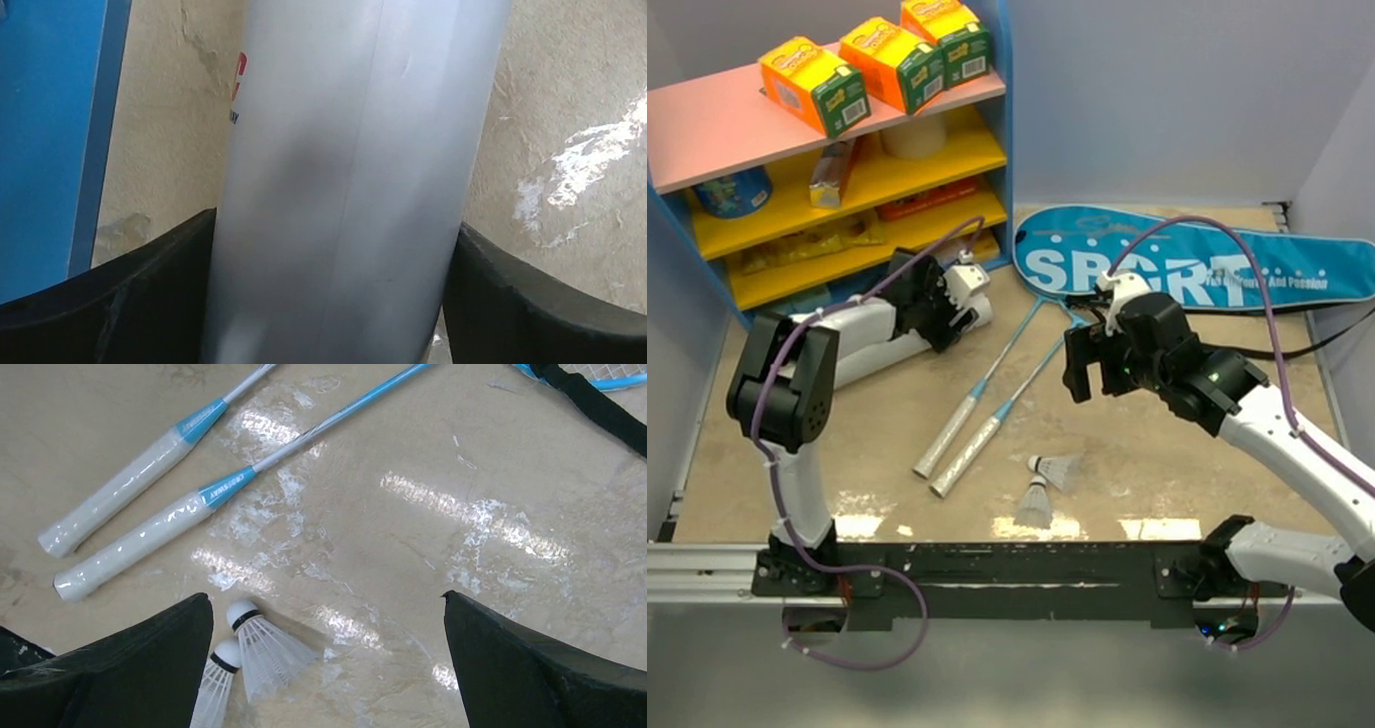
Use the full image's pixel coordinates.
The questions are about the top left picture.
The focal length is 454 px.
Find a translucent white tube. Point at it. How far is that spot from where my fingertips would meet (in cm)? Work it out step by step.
Where the fingertips would meet: at (329, 223), depth: about 14.8 cm
Translucent white tube: at (359, 99), depth: about 8.3 cm
Ahead = object depth - fingertip depth = 8.3 - 14.8 = -6.5 cm
Right of the fingertips: about 0.9 cm
Down from the fingertips: about -3.3 cm
Distance = sqrt(ahead^2 + right^2 + down^2) = sqrt((-6.5)^2 + 0.9^2 + (-3.3)^2) = 7.3 cm
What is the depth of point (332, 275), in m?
0.09
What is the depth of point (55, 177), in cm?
16.6
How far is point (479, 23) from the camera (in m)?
0.09
